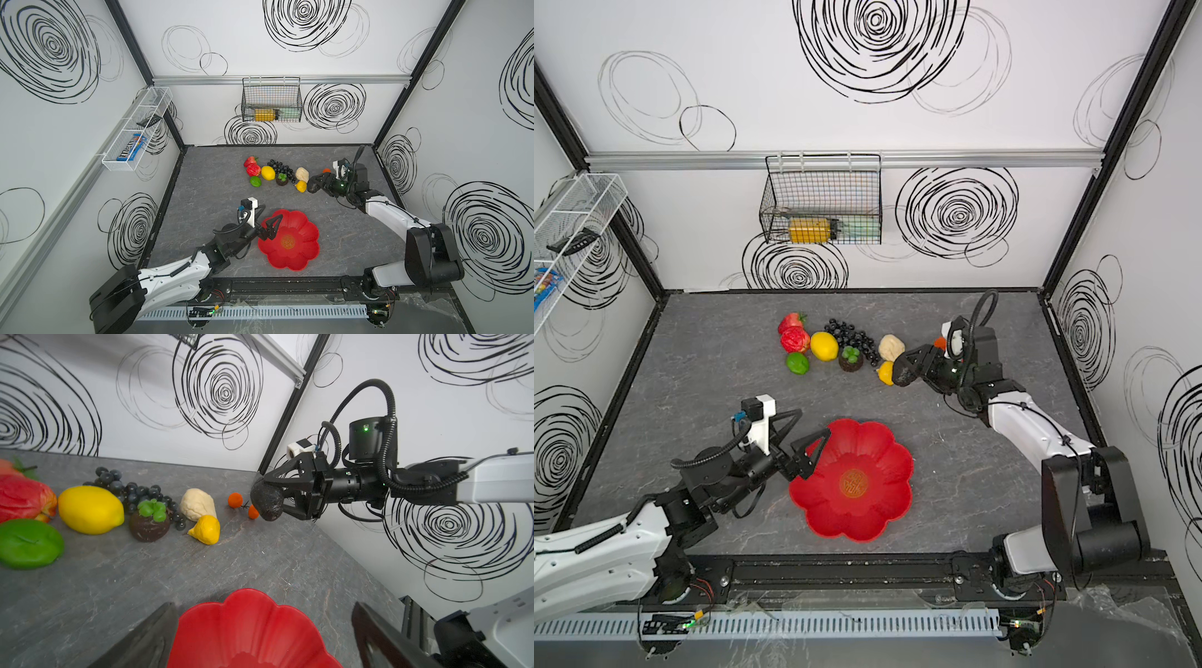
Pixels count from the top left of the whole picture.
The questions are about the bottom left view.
[INFO] end effector advance needed to reach the dark avocado at pixel (267, 504): 197 millimeters.
[INFO] gripper lateral delta to the dark avocado at pixel (267, 504): Right: 7 millimeters.
